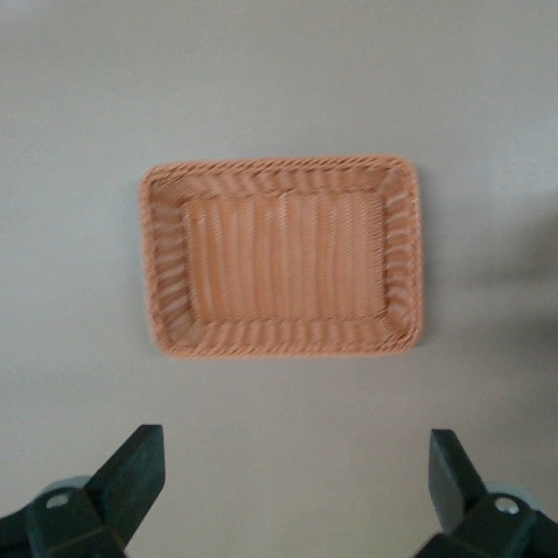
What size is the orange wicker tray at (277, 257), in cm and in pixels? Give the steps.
True span ~ 34.2 cm
Edge pixels: (145, 261), (421, 253)
Span in pixels = sqrt((421 - 145)**2 + (261 - 253)**2) = 276 px
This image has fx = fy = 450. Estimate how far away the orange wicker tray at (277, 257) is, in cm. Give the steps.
Depth = focal length * true span / span in pixels = 450 * 34.2 / 276 = 55.8 cm
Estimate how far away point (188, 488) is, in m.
0.66
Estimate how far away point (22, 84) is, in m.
0.60
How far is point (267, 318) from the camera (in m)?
0.63
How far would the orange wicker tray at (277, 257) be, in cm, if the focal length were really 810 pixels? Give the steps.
Depth = focal length * true span / span in pixels = 810 * 34.2 / 276 = 100.4 cm
